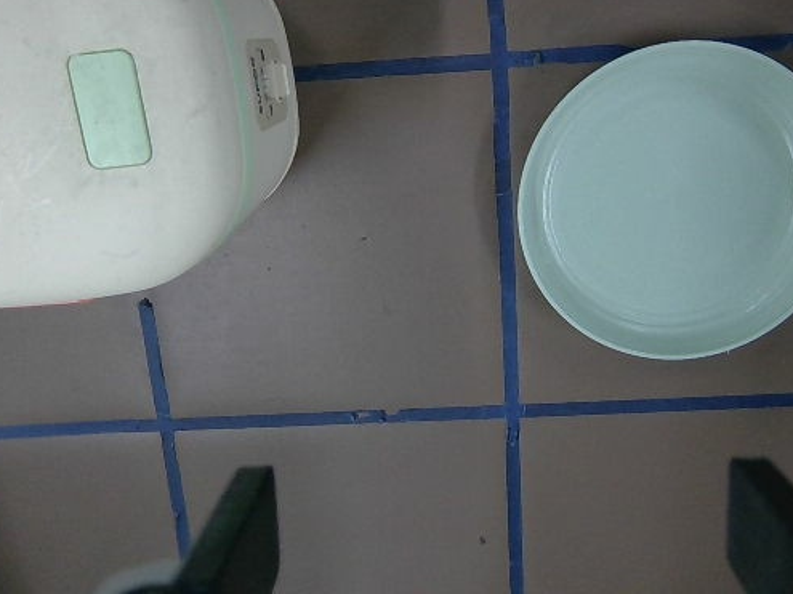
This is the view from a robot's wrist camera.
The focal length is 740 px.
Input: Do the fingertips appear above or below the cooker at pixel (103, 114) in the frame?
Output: In the frame, the fingertips are below the cooker at pixel (103, 114).
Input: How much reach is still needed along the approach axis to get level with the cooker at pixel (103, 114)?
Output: I'd say 0.138 meters.
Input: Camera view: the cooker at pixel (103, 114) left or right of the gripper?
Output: Left, I think.
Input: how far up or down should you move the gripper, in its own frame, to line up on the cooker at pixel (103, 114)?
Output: Estimate: 0.084 meters up.
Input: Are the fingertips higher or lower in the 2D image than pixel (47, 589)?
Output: The fingertips are higher in the 2D image.
